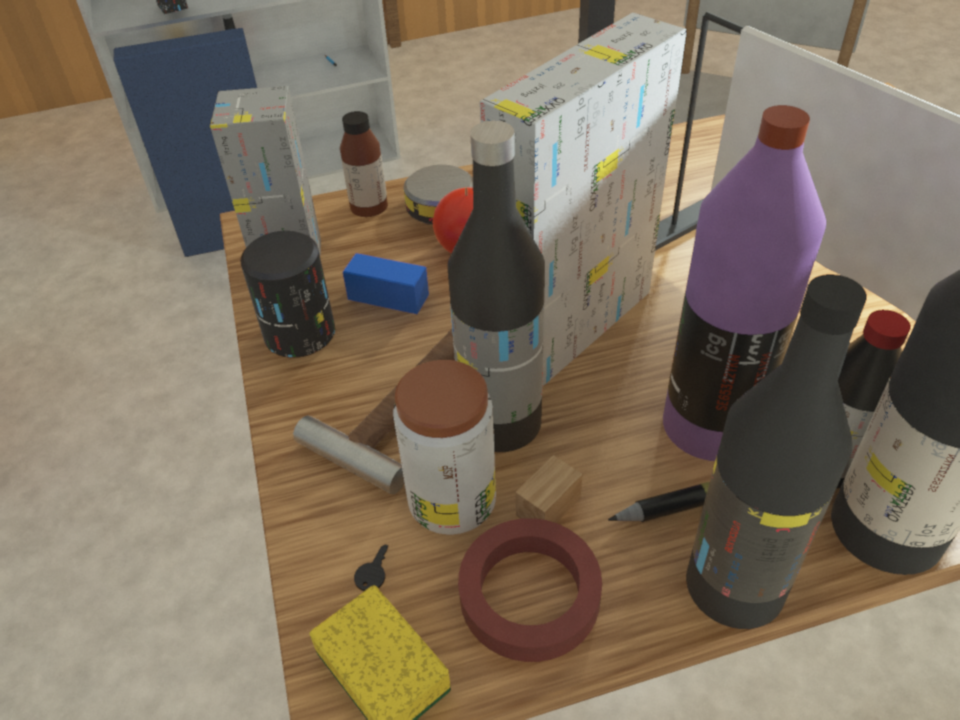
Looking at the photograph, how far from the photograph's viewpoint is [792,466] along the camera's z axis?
1.636 ft

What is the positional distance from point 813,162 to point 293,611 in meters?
0.59

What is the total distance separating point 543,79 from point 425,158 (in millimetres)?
2250

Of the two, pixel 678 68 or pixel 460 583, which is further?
pixel 678 68

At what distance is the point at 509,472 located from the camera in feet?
2.44

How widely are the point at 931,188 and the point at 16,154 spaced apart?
307.4 cm

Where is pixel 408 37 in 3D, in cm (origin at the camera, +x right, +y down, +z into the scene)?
(-29.4, -132.4, 346.2)

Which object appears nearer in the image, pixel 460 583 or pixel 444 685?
pixel 444 685

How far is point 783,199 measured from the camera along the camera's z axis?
568 mm

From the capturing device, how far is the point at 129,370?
7.147 ft

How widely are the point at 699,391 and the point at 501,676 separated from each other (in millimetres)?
275

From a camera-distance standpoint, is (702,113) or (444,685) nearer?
(444,685)

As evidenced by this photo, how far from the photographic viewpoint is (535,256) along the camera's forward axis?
2.086 ft

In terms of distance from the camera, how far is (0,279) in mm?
2463

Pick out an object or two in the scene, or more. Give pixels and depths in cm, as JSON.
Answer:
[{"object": "box", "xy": [593, 172], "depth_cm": 69.5}, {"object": "jar", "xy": [446, 445], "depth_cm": 61.3}]

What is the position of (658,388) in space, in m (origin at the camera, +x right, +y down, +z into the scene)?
(0.171, 0.027, 0.808)

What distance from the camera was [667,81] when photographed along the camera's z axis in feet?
2.35

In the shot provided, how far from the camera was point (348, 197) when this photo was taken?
3.335ft
